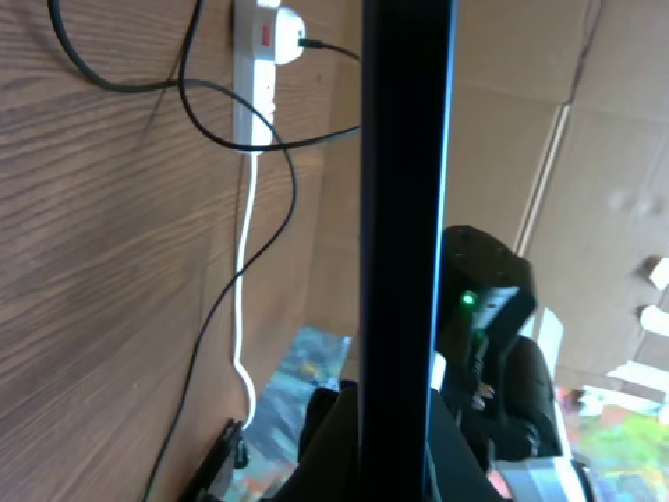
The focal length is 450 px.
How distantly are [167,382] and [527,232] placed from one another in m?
0.726

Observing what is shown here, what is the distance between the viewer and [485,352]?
0.270m

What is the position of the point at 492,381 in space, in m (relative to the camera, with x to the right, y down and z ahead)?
(0.100, 0.083, 0.278)

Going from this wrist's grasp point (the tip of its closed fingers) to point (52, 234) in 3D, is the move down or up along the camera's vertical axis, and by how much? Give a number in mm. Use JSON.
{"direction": "up", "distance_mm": 44}

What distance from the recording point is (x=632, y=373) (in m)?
0.959

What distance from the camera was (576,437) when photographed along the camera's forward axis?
1.053 meters

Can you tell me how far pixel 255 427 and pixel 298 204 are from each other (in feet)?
2.284

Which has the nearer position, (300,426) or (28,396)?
(28,396)

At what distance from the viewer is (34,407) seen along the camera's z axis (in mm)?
308

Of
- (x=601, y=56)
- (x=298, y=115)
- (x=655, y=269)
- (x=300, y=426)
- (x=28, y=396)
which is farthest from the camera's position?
(x=300, y=426)

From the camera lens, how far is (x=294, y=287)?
3.063ft

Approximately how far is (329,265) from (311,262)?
0.041 m

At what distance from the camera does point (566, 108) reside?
31.52 inches

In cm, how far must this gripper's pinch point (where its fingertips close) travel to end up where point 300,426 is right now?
119.3

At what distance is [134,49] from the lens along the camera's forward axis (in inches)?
12.81

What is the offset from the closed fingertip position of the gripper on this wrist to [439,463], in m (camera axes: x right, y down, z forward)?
(0.007, -0.002, -0.029)

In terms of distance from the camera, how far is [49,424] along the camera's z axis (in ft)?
1.063

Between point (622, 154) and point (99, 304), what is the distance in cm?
87.9

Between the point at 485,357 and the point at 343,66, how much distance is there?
74.2cm

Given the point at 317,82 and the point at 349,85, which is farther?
the point at 349,85

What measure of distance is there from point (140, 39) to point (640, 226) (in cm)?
91.1

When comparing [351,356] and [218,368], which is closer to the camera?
[218,368]

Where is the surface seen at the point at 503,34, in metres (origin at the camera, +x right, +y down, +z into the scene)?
(0.303, -0.389, 0.783)

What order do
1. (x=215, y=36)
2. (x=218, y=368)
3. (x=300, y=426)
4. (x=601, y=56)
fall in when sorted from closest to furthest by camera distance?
(x=215, y=36) < (x=218, y=368) < (x=601, y=56) < (x=300, y=426)

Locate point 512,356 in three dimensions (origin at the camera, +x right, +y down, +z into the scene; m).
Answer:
(0.126, 0.075, 0.310)

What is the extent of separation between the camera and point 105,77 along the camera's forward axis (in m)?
0.306

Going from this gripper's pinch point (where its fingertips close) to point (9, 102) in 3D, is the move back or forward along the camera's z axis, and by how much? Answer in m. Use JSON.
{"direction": "forward", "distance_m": 0.151}
